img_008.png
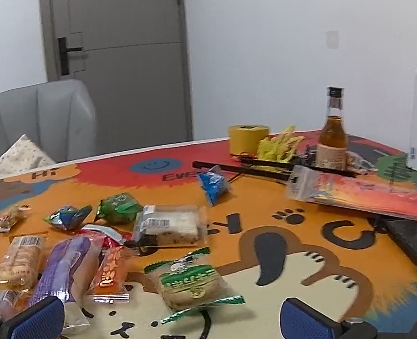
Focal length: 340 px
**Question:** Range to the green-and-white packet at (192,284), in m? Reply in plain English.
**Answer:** The green-and-white packet at (192,284) sits about 0.258 m away.

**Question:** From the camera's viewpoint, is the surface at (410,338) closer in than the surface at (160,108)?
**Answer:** Yes

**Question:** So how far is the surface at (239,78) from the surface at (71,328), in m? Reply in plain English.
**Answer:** Somewhere around 1.432 m.

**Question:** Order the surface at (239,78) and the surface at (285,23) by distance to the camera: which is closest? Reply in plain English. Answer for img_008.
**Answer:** The surface at (285,23).

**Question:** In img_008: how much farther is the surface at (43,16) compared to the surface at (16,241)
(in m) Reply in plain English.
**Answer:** Just about 1.411 m.

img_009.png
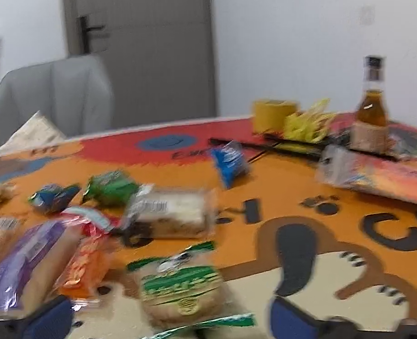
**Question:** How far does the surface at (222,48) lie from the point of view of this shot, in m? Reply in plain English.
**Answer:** Roughly 1.928 m.

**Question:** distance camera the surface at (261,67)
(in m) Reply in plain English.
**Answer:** Approximately 1.488 m.

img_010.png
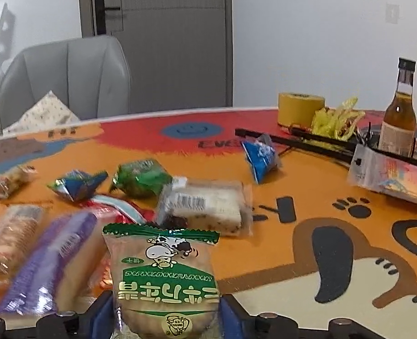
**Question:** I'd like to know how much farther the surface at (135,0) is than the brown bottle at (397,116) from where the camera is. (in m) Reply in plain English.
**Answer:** Roughly 1.376 m.

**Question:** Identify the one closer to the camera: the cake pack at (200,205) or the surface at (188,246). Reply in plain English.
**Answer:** It looks like the surface at (188,246) is nearer.

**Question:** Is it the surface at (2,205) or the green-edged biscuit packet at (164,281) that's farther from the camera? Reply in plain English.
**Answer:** Probably the surface at (2,205).

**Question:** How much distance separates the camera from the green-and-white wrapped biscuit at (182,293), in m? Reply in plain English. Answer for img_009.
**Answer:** That's 0.183 m.

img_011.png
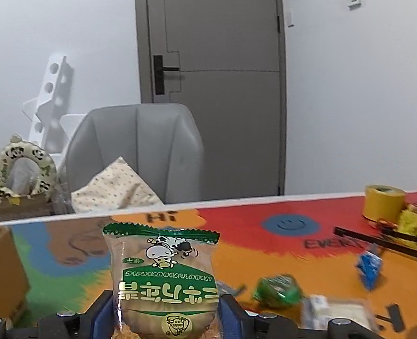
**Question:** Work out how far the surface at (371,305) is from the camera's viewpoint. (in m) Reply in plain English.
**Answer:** It's roughly 0.331 m from the lens.

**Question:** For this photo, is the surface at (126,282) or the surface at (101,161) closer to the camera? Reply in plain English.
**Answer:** the surface at (126,282)

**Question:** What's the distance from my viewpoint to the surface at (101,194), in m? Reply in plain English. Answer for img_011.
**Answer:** 1.076 m or so.

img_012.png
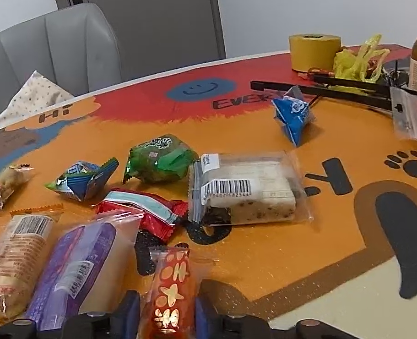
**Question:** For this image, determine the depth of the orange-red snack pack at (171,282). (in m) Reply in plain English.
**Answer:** About 0.132 m.

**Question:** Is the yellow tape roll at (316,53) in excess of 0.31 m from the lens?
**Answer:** Yes

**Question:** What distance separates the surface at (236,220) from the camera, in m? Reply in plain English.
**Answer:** Close to 0.214 m.

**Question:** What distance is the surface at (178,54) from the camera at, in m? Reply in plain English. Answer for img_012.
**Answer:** 1.970 m, roughly.

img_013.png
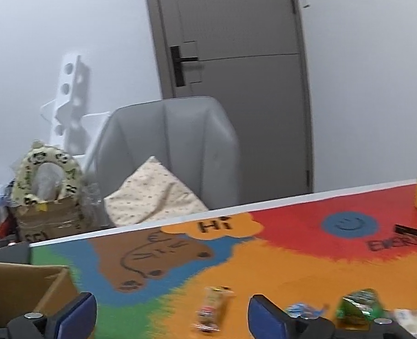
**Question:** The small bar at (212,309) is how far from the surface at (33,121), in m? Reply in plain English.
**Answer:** Around 1.902 m, point to point.

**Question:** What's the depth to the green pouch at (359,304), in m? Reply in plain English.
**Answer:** 0.287 m from the camera.

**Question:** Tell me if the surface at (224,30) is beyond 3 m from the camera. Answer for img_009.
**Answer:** No

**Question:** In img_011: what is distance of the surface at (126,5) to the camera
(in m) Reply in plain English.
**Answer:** Estimated at 1.821 m.

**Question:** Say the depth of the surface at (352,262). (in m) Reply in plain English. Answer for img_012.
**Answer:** About 0.181 m.

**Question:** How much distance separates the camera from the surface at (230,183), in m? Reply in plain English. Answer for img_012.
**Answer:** Roughly 0.211 m from the viewpoint.

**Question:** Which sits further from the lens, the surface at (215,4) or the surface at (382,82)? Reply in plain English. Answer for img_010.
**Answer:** the surface at (215,4)

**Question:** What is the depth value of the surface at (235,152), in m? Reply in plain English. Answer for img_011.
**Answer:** It's 2.142 m away.

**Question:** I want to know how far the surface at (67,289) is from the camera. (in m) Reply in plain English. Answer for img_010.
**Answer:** Looks like 0.177 m.

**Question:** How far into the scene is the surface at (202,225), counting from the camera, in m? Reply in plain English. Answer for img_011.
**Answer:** Roughly 0.547 m.

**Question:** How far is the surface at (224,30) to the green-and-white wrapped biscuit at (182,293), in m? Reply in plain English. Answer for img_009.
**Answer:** My estimate is 1.888 m.

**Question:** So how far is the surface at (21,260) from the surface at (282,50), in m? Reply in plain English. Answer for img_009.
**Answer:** Approximately 1.289 m.

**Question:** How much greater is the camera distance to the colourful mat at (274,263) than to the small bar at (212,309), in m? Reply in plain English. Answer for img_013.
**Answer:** Around 0.098 m, I think.

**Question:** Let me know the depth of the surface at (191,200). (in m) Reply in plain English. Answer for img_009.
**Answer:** Roughly 0.287 m from the viewpoint.

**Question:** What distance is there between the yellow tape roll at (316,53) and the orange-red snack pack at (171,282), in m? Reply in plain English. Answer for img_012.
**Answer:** Just about 0.425 m.

